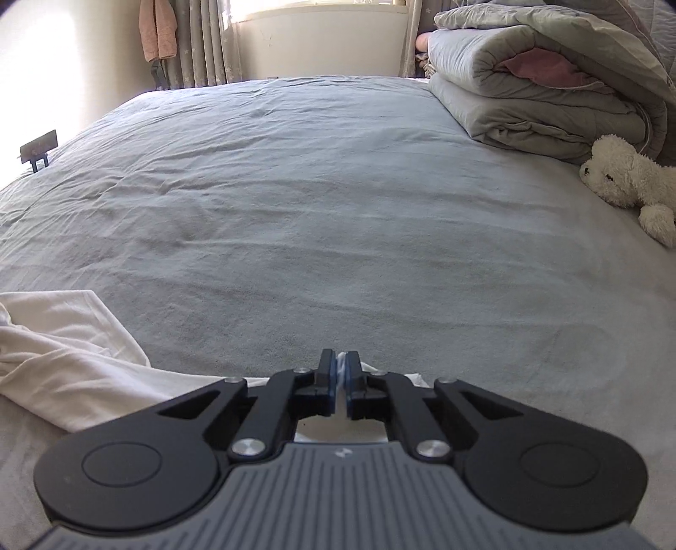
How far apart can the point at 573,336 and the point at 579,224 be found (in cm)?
18.5

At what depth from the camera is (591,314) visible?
20.4cm

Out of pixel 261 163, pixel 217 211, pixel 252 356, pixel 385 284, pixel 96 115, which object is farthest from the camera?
pixel 96 115

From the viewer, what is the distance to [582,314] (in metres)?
0.205

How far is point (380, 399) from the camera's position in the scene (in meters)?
0.094

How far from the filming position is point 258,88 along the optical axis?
0.983 meters

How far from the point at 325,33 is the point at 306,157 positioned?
6.962 feet

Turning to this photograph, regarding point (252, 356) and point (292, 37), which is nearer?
point (252, 356)

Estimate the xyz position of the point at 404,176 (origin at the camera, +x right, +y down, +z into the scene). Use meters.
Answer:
(0.077, -0.126, 0.363)

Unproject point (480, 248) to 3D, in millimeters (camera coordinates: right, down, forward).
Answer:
(128, -30, 267)

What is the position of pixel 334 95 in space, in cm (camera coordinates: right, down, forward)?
(-1.7, -51.7, 77.3)

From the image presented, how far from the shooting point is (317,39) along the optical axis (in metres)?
1.809

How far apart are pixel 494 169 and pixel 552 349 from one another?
0.304 metres

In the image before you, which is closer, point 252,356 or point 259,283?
point 252,356

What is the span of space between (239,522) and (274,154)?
464 mm

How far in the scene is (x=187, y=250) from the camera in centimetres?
27.4

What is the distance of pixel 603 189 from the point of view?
0.341 metres

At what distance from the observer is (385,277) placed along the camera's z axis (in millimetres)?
242

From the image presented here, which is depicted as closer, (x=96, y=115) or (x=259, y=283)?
(x=259, y=283)

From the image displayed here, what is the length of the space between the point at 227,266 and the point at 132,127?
897 millimetres

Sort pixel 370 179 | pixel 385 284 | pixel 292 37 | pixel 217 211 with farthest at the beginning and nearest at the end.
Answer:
pixel 292 37, pixel 370 179, pixel 217 211, pixel 385 284

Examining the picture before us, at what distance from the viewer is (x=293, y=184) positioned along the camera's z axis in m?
0.353

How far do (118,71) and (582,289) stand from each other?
109.03 inches
